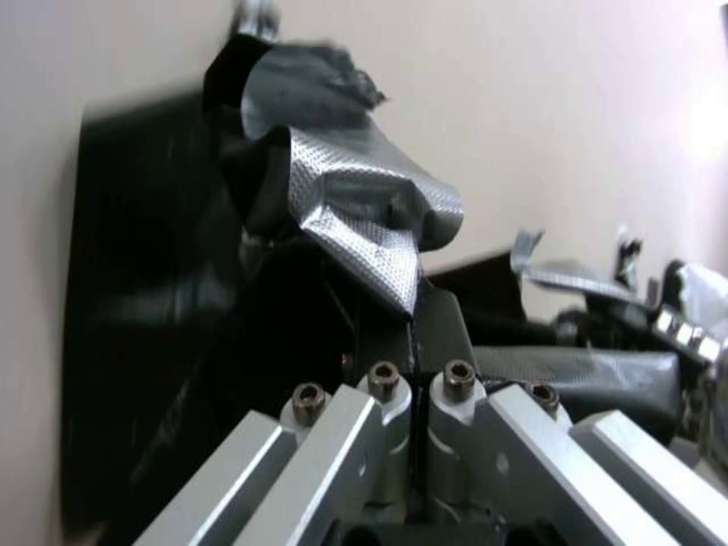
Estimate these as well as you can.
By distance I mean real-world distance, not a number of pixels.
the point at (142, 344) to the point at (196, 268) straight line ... 7.2cm
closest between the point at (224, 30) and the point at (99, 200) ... the point at (99, 200)
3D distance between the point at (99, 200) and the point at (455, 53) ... 52.9cm
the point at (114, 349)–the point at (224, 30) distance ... 26.5cm
